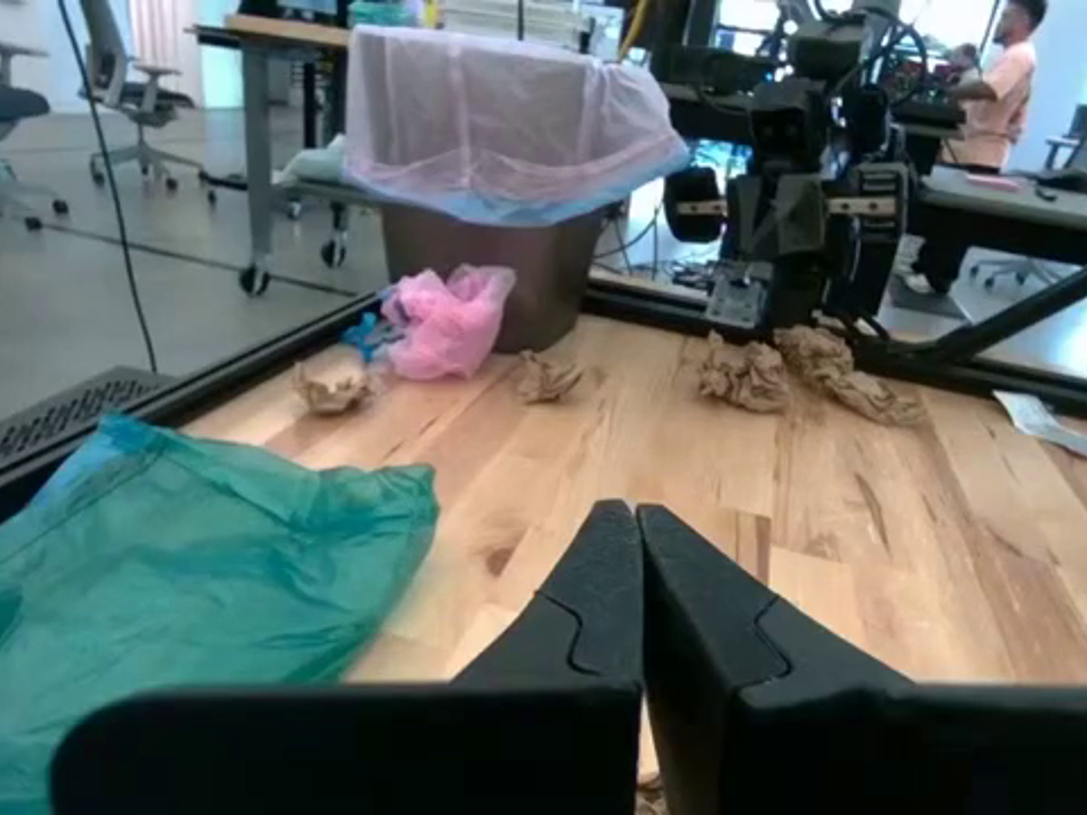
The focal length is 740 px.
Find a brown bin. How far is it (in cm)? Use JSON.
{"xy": [433, 241], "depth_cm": 60.4}
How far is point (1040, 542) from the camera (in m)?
0.460
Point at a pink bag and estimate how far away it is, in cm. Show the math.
Location: (440, 309)
Edges: (395, 325), (502, 319)
Size in pixels = √((502 - 395)² + (325 - 319)²) = 107 px
Real size ≈ 8.8 cm
Depth = focal length · real size / size in pixels = 740 · 8.8 / 107 = 60.9 cm
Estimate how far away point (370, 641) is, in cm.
31.5
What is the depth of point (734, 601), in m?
0.074
